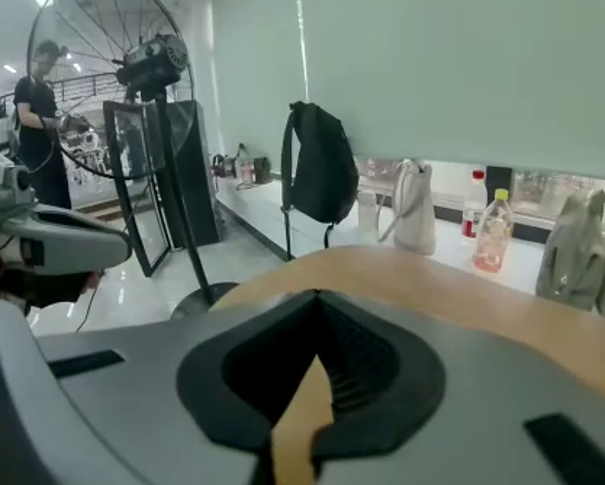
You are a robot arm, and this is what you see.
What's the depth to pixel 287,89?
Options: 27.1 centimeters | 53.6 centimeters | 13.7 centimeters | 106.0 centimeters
106.0 centimeters
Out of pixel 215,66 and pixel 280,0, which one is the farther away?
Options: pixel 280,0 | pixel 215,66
pixel 215,66
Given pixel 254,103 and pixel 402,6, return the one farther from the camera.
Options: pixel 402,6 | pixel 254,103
pixel 254,103
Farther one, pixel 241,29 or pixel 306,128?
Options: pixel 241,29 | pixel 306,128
pixel 241,29
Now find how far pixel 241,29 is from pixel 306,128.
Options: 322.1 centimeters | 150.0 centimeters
150.0 centimeters
